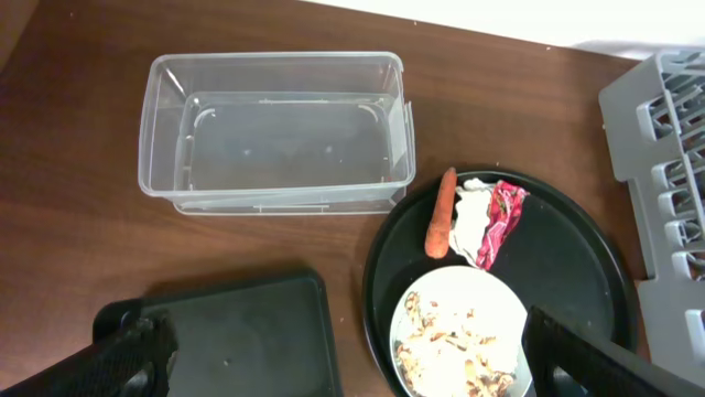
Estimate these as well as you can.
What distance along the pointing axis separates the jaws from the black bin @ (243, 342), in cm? 25.3cm.
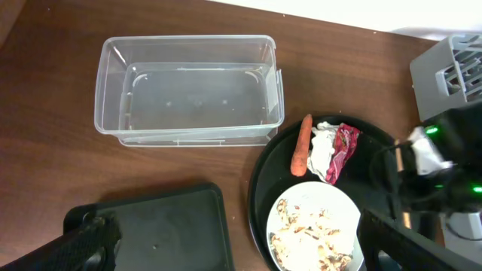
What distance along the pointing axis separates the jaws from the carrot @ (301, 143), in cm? 35.9cm.
